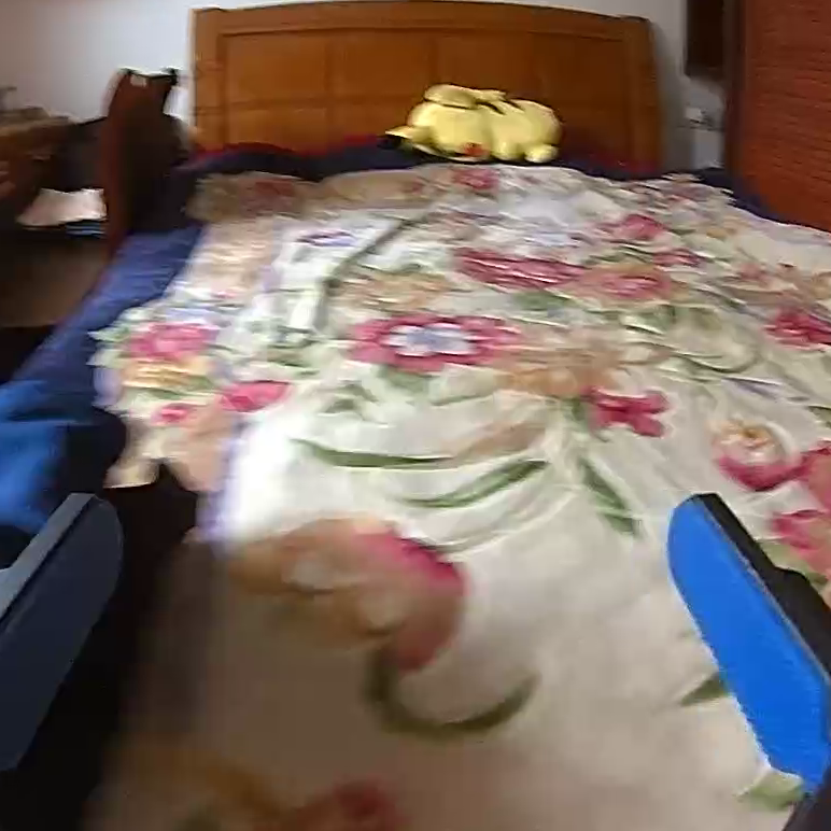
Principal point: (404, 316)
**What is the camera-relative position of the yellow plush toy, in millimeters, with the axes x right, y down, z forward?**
241, -515, 1691

